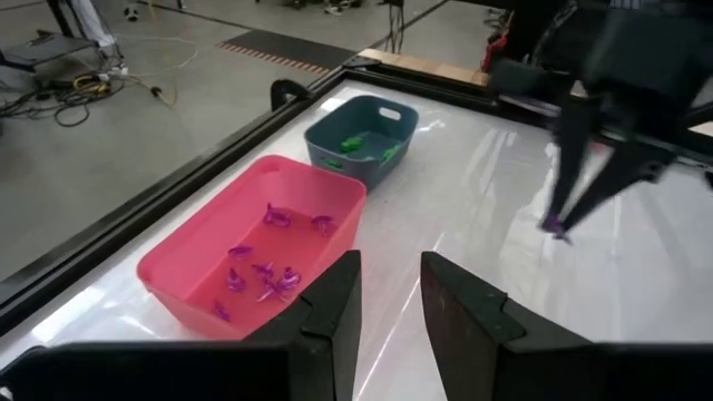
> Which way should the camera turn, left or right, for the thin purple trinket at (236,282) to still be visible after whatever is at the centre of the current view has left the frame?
left
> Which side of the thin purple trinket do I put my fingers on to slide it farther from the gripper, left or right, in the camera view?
right
